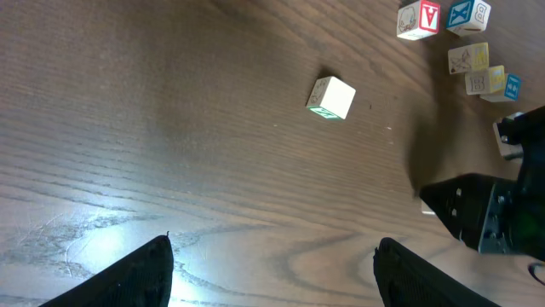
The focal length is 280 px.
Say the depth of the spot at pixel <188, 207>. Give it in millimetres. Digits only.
244

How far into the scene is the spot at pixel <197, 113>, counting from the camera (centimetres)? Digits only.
23.8

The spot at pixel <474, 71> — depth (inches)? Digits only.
13.8

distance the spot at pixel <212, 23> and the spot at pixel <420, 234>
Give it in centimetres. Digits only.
35.4

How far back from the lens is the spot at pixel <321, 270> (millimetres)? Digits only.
309

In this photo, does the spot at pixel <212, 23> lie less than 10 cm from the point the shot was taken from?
No

